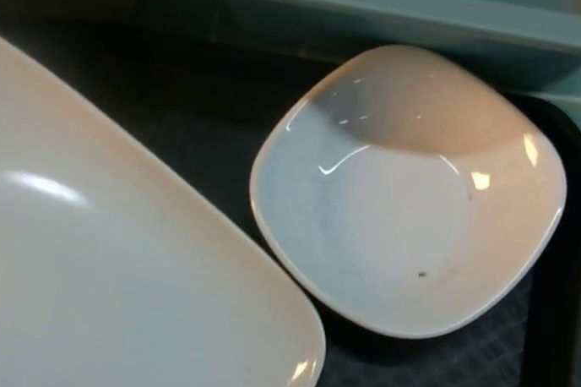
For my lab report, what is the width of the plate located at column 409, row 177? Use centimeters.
12.5cm

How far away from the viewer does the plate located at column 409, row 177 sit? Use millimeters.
368mm

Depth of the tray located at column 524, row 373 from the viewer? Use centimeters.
34.6cm

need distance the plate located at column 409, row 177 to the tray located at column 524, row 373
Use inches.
4.1in

